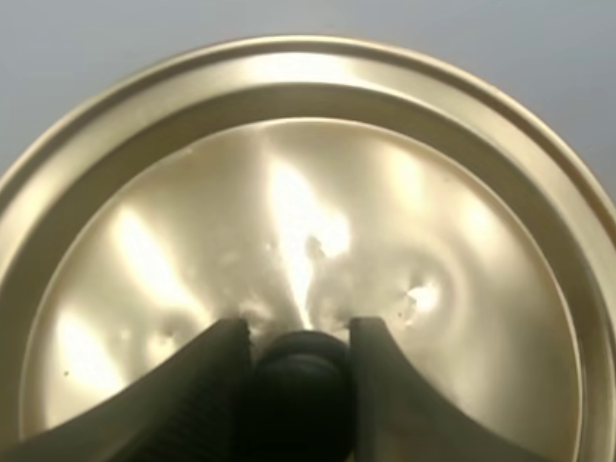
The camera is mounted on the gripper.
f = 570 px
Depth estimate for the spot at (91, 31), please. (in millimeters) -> The depth is 314 mm.
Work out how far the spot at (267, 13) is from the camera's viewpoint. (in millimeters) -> Maybe 318 mm.
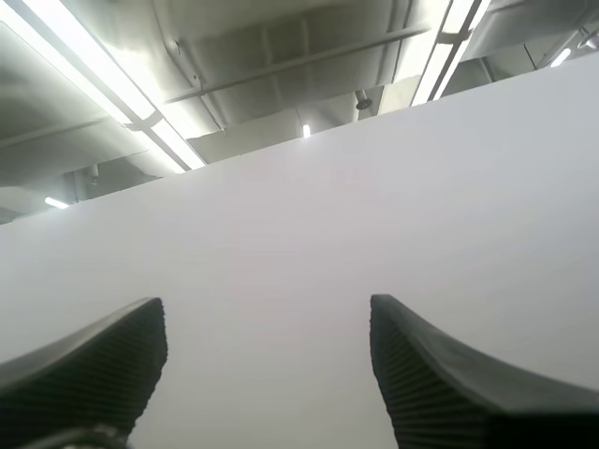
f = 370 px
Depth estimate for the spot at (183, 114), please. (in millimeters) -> The depth is 2424 mm.
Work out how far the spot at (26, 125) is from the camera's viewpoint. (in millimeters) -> Maybe 1917 mm.
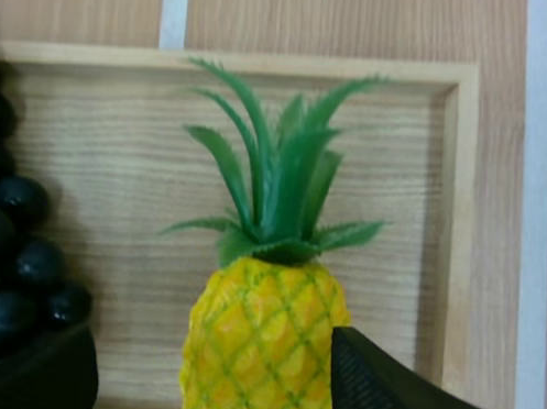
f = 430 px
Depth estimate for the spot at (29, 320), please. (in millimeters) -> The depth is 149 mm.
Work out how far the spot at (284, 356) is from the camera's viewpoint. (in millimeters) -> Maybe 120 mm.
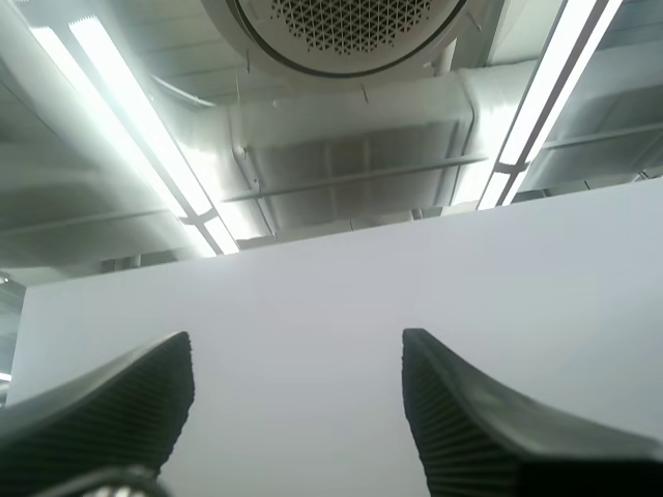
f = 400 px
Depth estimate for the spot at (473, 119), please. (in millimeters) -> The depth is 2151 mm.
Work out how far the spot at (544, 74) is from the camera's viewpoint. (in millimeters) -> Maybe 1678 mm.
